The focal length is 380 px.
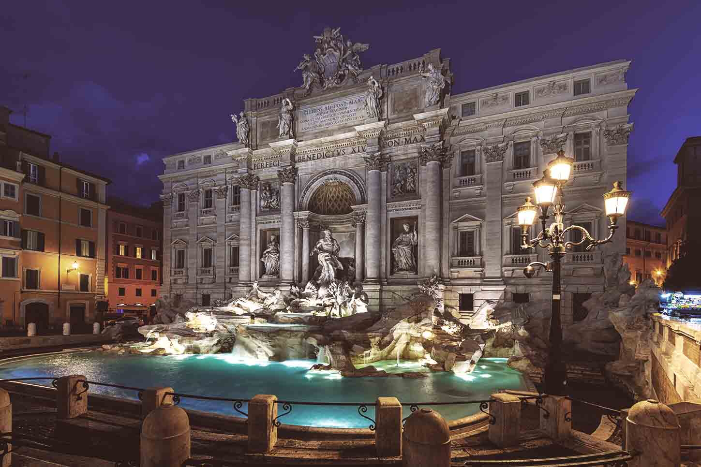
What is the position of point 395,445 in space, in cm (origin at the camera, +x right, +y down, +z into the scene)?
(69, 323, 580)

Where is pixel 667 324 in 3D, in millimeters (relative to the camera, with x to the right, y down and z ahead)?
(8323, 2391, 9992)

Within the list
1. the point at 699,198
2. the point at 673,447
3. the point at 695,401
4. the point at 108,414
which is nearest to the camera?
the point at 673,447

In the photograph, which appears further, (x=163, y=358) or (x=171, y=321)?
(x=171, y=321)

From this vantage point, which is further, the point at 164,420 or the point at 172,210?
the point at 172,210

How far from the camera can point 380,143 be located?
920 inches

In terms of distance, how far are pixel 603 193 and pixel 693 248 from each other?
18.0 metres

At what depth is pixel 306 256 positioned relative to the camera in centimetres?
2511

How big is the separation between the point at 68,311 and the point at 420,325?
2656cm

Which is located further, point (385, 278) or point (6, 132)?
point (6, 132)

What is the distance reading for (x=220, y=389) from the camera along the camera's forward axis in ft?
37.6

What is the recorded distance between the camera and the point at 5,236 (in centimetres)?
2436

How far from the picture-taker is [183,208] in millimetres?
31172

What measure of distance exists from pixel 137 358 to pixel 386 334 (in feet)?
35.8

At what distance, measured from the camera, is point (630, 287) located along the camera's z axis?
1695 centimetres

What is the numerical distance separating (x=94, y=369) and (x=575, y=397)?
55.4 ft

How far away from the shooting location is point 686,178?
3269cm

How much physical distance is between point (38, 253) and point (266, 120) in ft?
59.9

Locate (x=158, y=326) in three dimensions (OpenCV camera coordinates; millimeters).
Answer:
(-10278, 4984, 20391)

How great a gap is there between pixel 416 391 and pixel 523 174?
14269 millimetres

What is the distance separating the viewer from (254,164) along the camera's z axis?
2767cm

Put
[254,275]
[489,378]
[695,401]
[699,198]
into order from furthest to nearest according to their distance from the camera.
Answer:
1. [699,198]
2. [254,275]
3. [489,378]
4. [695,401]

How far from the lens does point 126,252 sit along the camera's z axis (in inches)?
1458
